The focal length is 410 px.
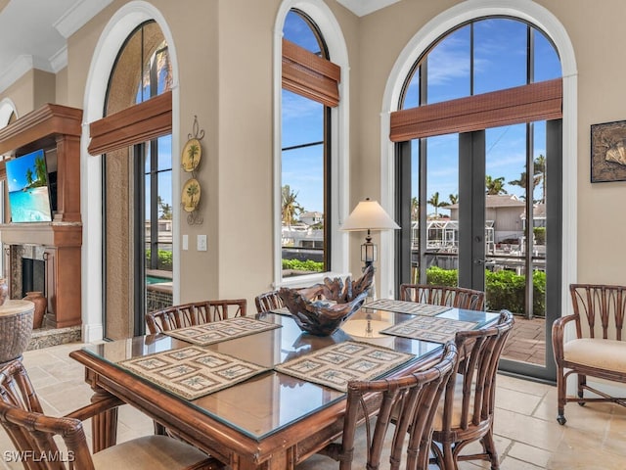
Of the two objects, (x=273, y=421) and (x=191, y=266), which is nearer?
(x=273, y=421)

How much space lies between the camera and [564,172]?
3.12m

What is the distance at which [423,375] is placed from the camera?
1.04m

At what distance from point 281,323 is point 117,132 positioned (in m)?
2.99

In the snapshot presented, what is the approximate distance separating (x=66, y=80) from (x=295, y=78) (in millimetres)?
4080

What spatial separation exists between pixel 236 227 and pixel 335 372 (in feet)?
6.19

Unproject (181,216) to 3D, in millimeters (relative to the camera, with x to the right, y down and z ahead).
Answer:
(-1035, -142, 3250)

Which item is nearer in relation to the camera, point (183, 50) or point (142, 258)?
point (183, 50)

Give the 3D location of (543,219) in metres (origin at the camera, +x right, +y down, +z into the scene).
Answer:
(1.86, -0.12, 3.34)

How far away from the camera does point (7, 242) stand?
18.2 feet

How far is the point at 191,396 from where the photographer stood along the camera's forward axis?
117 cm

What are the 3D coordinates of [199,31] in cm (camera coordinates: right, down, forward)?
(-86, -152, 310)

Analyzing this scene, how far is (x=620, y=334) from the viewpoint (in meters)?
2.90

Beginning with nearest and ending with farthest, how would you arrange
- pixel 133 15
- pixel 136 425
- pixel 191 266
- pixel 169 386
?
pixel 169 386 < pixel 136 425 < pixel 191 266 < pixel 133 15

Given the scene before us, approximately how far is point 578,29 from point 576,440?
2812 millimetres

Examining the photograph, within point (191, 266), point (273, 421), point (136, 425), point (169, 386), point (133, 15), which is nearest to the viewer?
point (273, 421)

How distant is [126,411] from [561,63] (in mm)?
4018

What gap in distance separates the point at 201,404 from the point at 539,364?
10.2 ft

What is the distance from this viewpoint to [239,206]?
307 centimetres

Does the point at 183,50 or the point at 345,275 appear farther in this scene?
the point at 345,275

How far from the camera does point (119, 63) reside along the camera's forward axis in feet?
14.4

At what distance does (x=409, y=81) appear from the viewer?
4082 millimetres

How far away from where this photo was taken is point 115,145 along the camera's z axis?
161 inches
